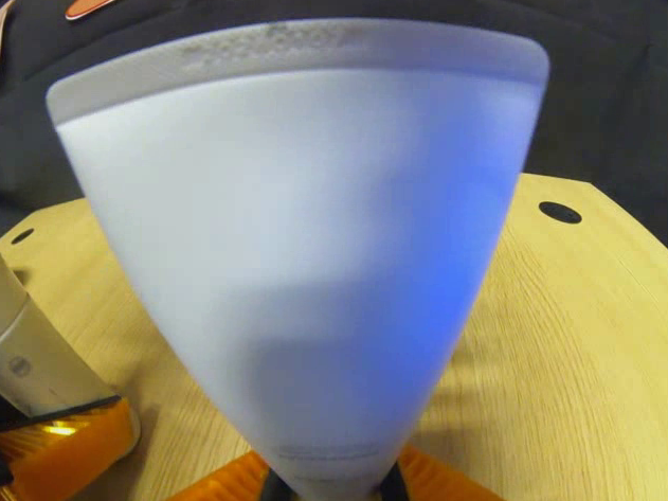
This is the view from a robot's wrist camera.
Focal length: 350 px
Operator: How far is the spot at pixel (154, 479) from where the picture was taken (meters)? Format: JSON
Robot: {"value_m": 0.113}
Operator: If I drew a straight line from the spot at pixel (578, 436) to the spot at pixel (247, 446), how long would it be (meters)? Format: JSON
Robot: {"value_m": 0.176}
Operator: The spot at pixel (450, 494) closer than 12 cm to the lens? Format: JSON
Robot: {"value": true}
